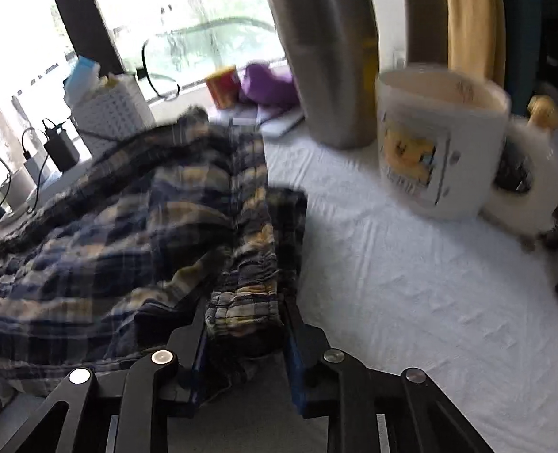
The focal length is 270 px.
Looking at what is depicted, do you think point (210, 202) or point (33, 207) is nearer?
point (210, 202)

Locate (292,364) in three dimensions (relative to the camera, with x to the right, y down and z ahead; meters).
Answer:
(0.006, 0.045, 0.081)

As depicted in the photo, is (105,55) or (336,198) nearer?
(336,198)

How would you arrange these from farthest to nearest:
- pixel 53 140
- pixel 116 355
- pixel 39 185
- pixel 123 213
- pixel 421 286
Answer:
pixel 39 185 → pixel 53 140 → pixel 123 213 → pixel 421 286 → pixel 116 355

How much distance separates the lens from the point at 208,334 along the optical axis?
91 millimetres

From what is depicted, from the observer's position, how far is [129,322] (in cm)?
10.6

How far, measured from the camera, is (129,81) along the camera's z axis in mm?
291

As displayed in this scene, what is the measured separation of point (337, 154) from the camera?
0.24 m

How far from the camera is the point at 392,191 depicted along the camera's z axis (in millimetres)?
185

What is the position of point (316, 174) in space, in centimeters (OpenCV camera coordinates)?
(3.2, -4.4, 22.7)

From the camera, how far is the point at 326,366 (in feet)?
0.24

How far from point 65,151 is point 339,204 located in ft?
1.43

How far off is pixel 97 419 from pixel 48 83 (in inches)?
89.93

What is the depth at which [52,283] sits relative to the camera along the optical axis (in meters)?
0.13

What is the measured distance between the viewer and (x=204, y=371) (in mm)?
78

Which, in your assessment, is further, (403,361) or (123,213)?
(123,213)

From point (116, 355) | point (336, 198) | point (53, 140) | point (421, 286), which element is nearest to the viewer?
point (116, 355)

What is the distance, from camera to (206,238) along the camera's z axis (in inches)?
5.14

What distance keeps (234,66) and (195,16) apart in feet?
5.57

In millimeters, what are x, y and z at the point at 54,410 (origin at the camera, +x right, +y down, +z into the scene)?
(-59, 50, 41)

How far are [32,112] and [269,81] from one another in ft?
7.17

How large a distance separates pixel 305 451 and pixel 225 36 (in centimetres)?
218.2

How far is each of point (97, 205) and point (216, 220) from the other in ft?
0.47
